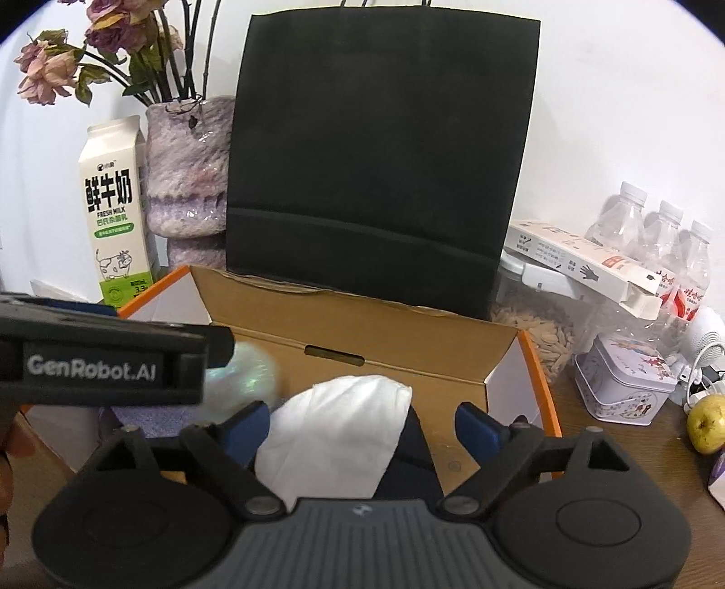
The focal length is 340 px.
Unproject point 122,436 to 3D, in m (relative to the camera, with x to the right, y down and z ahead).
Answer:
(-0.066, 0.030, 0.072)

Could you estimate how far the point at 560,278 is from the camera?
0.241 metres

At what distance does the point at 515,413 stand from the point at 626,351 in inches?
6.88

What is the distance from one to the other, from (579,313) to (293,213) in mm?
275

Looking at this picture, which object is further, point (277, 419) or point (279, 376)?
point (279, 376)

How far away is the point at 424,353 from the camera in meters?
0.298

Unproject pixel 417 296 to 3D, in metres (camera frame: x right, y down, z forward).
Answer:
(0.046, -0.026, 0.282)

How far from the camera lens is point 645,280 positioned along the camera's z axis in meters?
0.199

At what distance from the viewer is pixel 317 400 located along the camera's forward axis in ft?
0.628

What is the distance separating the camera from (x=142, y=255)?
0.318 meters

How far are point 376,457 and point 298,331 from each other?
183 mm

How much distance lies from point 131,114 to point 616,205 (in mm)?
681

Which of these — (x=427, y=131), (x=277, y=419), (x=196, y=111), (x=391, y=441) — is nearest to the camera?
(x=391, y=441)

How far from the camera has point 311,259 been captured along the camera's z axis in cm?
29.5

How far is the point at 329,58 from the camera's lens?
0.204 m

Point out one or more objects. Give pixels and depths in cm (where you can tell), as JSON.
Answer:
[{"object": "white crumpled bag", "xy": [335, 431], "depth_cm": 17.4}, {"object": "pear", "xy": [705, 422]}, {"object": "tin", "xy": [625, 381], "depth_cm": 24.5}]

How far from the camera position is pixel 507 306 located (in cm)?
28.5

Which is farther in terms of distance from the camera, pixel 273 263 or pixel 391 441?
pixel 273 263
